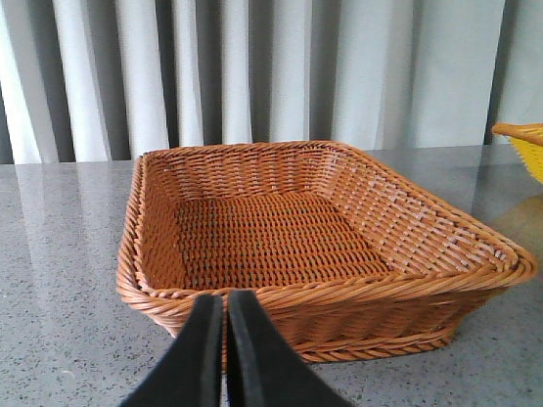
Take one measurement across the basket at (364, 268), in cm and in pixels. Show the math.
True span ≈ 24.9 cm
Edges: (127, 214), (507, 286)
Span in the image = √((507 - 127)² + (286 - 214)²) = 387 px
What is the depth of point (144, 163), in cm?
49.9
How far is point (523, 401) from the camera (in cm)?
26.5
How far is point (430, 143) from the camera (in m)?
0.792
